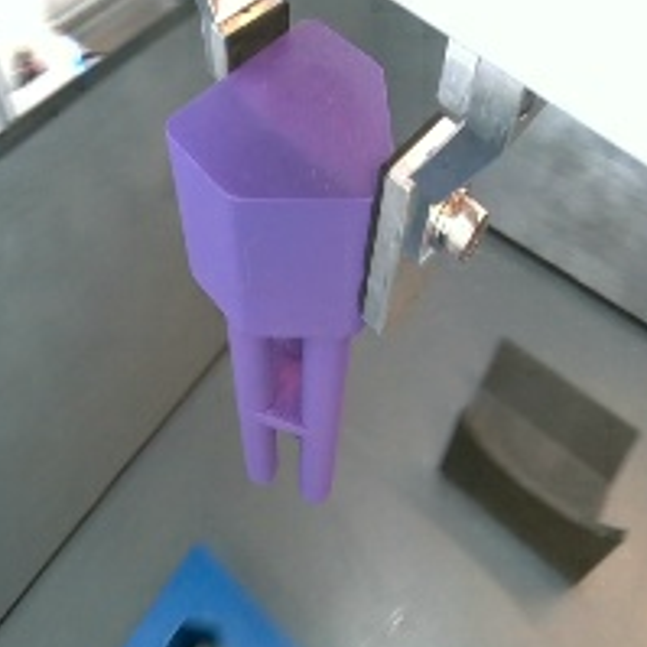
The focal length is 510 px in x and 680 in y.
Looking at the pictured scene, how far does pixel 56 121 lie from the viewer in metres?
0.392

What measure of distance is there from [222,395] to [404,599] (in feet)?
0.675

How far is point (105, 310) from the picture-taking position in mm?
416

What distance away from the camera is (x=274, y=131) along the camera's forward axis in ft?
0.465

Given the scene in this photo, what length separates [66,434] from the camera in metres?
0.396

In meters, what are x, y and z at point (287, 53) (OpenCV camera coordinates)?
(-0.011, -0.064, 0.161)

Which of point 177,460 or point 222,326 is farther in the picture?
point 222,326

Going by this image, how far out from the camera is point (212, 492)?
426 millimetres

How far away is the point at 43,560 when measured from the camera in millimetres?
385

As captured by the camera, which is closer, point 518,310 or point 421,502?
point 421,502

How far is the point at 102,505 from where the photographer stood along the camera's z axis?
1.364ft

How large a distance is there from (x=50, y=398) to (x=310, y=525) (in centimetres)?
22.3

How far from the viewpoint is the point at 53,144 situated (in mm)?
391

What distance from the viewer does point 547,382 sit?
0.455 m

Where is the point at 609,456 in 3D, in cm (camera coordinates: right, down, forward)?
(23.6, 8.3, 43.9)

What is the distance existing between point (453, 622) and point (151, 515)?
0.248 metres

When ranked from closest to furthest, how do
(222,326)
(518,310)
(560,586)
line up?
(560,586) → (222,326) → (518,310)

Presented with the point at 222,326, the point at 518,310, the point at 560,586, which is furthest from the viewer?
the point at 518,310

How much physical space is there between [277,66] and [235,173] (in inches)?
1.50

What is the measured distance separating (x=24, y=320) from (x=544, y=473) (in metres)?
0.433

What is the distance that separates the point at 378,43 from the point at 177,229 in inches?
12.34

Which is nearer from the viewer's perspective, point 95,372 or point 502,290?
point 95,372

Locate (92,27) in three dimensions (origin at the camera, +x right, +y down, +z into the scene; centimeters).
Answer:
(-38.3, -36.9, 81.4)
